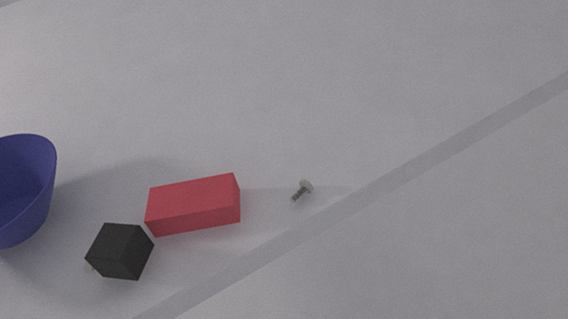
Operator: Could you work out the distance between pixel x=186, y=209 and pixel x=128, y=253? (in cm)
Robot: 5.6
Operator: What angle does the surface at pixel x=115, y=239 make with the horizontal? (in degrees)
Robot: 0
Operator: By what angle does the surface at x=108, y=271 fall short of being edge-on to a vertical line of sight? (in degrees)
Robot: 0
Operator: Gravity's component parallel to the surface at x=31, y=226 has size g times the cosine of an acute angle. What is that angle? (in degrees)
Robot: 36
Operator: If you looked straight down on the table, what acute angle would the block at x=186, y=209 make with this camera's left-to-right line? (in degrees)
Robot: 5
